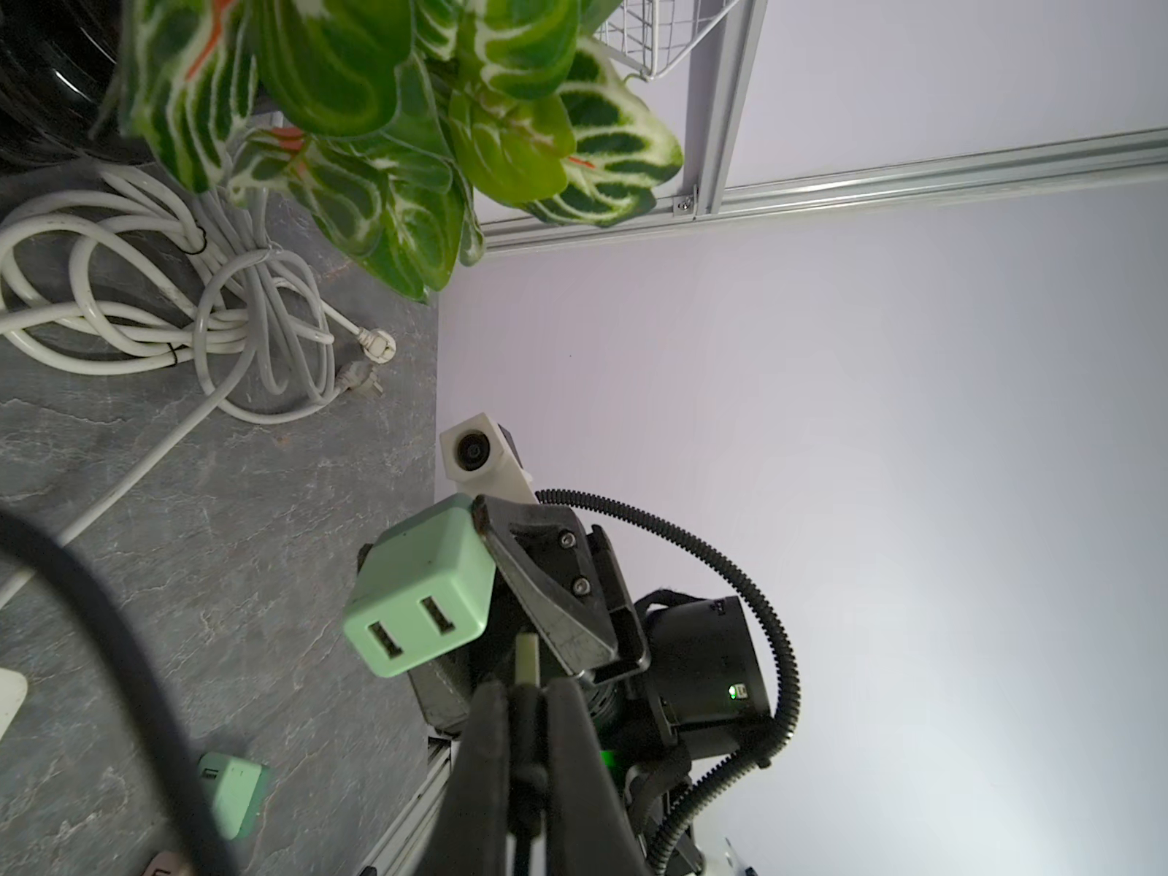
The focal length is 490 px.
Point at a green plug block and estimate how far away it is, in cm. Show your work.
Position in the image: (420, 597)
Endpoints: (343, 623), (490, 555)
Size in pixels = √((490 − 343)² + (623 − 555)²) = 162 px
Physical size ≈ 4.4 cm
Distance from the camera = focal length × physical size / size in pixels = 490 × 4.4 / 162 = 13.3 cm
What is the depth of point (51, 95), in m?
0.174
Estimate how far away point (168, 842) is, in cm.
30.4
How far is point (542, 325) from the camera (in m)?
0.746
